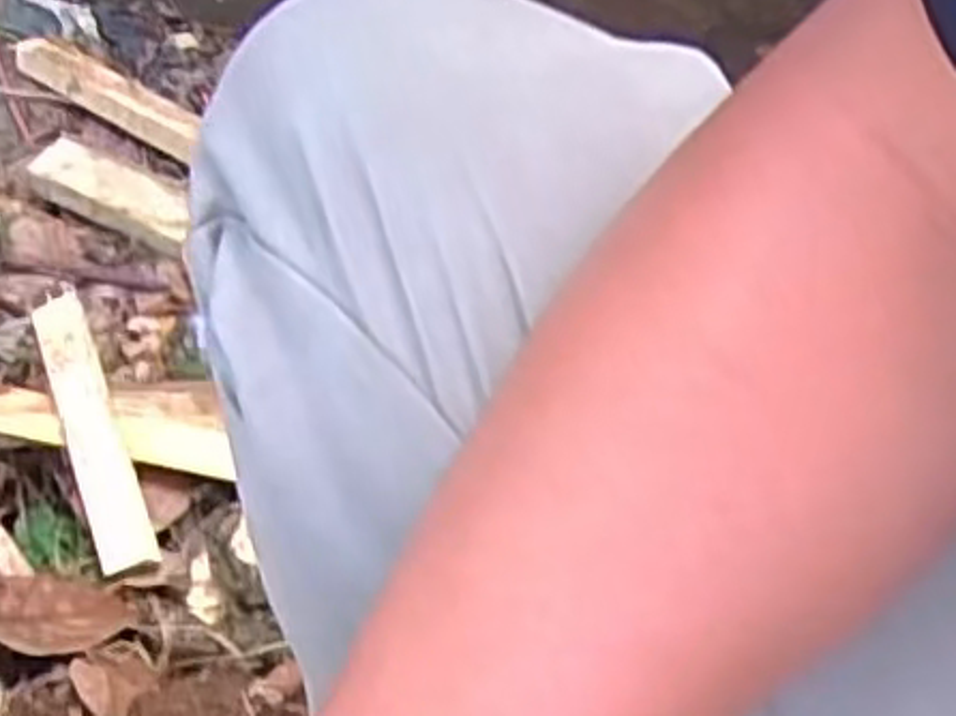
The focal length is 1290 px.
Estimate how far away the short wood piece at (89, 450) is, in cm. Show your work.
Edges: (53, 296), (134, 568)
True span ≈ 20.9 cm
Span in pixels = √((134 - 53)² + (568 - 296)²) = 284 px
Distance from the camera = focal length × true span / span in pixels = 1290 × 20.9 / 284 = 94.9 cm
